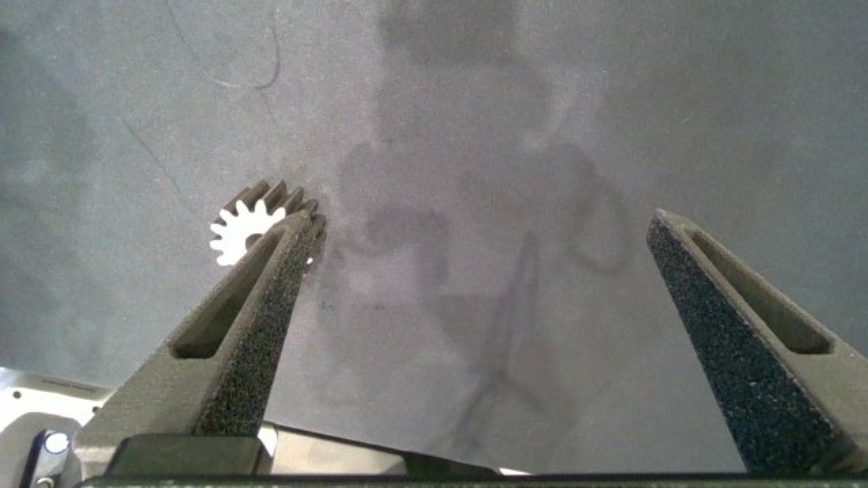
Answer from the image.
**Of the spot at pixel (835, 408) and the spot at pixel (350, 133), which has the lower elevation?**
spot at pixel (350, 133)

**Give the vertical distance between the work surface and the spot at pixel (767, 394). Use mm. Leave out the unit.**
163

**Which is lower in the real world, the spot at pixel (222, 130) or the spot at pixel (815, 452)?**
spot at pixel (222, 130)

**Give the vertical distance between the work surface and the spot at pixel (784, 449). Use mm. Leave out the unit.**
169

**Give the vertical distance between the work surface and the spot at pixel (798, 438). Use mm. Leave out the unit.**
171

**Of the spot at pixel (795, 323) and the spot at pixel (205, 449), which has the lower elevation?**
spot at pixel (795, 323)

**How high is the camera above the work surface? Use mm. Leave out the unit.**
221

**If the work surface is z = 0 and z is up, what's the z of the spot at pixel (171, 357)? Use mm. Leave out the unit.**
164

